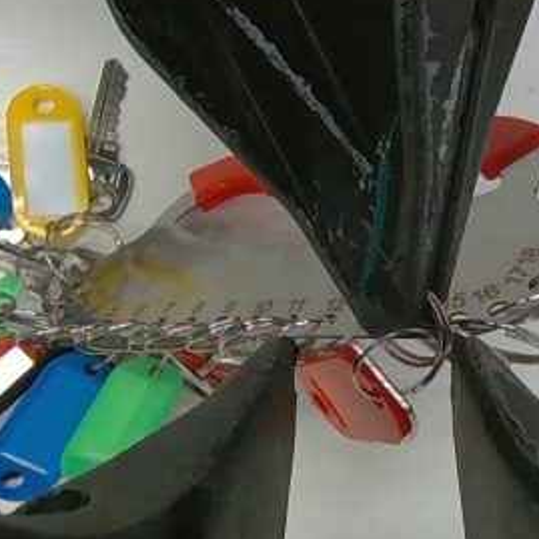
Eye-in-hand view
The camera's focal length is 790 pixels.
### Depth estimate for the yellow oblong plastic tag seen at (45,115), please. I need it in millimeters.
Measured from the camera, the yellow oblong plastic tag seen at (45,115) is 239mm away.

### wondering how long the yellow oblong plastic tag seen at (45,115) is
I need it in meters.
The longest visible dimension of the yellow oblong plastic tag seen at (45,115) is 0.042m.

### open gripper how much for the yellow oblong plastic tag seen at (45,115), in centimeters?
A grasp on the yellow oblong plastic tag seen at (45,115) requires a jaw opening of about 2.1cm.

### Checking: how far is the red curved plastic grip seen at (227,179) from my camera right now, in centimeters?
The red curved plastic grip seen at (227,179) has a depth from the camera of 22.2cm.

